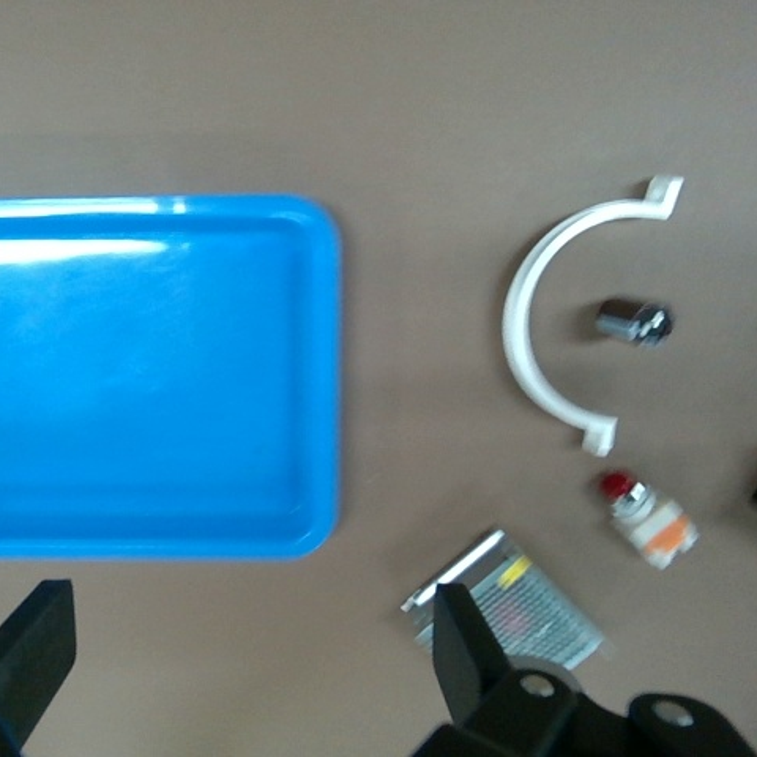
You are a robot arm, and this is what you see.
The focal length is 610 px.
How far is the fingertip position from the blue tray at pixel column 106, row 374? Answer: 33.2 cm
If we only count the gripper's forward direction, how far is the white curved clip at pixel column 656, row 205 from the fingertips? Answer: 26.0 cm
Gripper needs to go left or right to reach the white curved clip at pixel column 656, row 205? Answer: right
